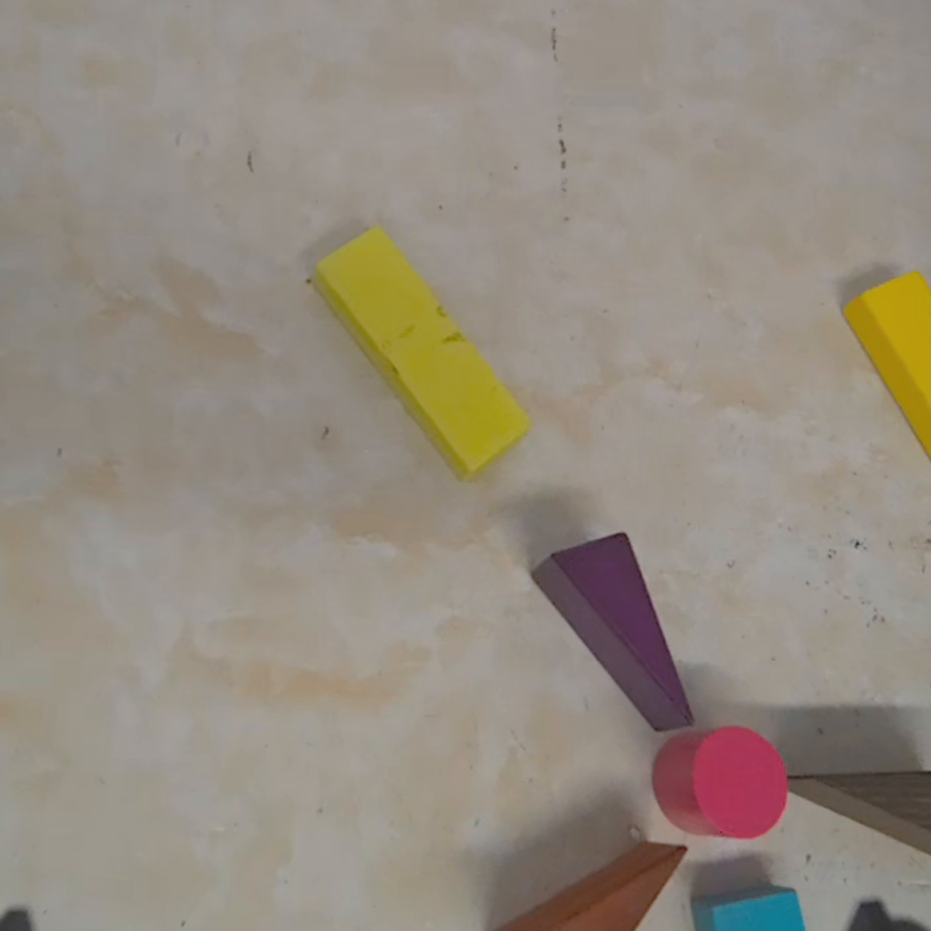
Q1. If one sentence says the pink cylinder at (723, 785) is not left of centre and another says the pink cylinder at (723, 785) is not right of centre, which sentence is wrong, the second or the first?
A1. The second

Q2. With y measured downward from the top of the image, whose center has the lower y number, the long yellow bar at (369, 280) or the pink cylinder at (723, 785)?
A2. The long yellow bar

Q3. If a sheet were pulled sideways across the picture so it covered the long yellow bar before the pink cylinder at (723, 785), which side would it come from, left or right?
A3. Left

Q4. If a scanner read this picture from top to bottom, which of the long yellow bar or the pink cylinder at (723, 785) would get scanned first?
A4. The long yellow bar

